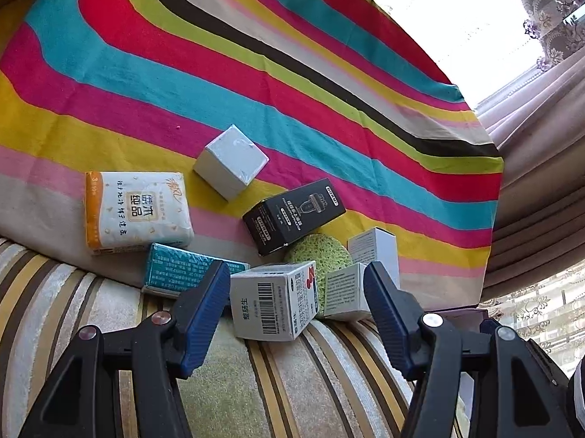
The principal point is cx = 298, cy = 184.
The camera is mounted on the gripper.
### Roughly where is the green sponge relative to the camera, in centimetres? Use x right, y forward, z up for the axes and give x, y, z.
(3.3, 24.9, -5.8)

